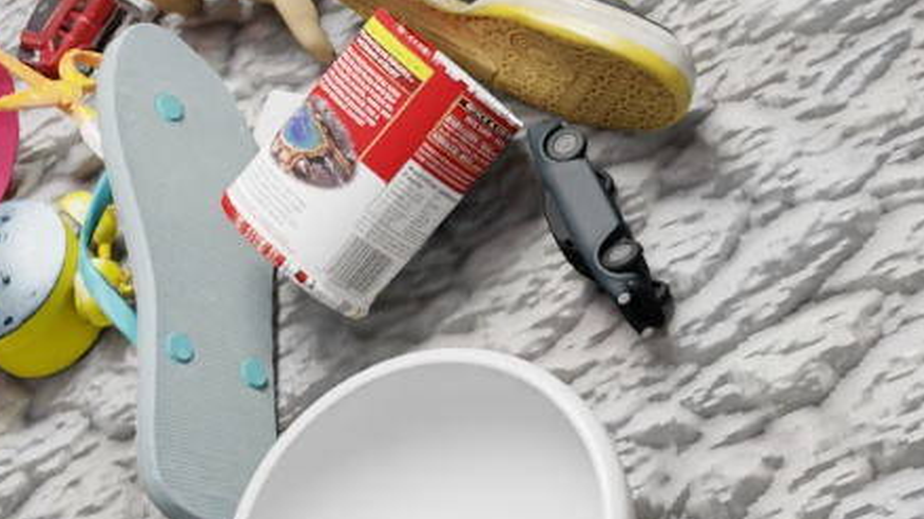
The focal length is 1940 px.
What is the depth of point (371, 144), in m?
0.85
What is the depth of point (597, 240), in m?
0.83
